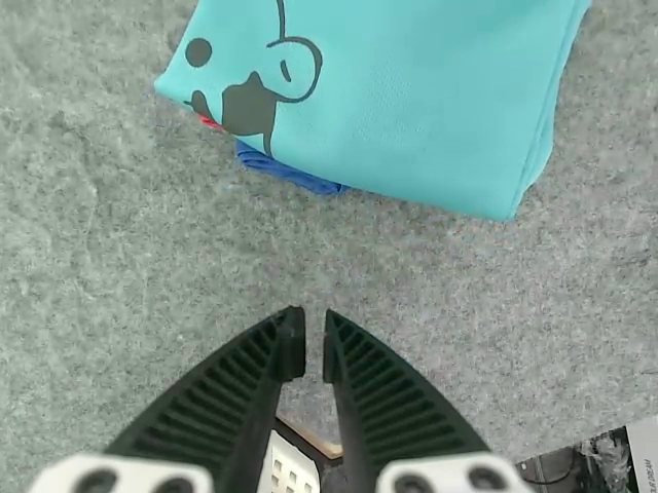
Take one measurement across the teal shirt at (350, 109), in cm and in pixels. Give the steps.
Actual size ≈ 13.2 cm
Opposite edges: (191, 109), (554, 109)
Size in the image = 554 - 191 = 363 px
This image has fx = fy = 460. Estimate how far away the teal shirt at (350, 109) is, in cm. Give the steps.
Distance from the camera = focal length * actual size / size in the image = 460 * 13.2 / 363 = 16.7 cm
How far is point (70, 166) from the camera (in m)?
0.229
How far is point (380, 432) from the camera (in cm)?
8.7
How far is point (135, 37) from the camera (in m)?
0.221
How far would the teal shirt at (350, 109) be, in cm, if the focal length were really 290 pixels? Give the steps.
Distance from the camera = focal length * actual size / size in the image = 290 * 13.2 / 363 = 10.5 cm
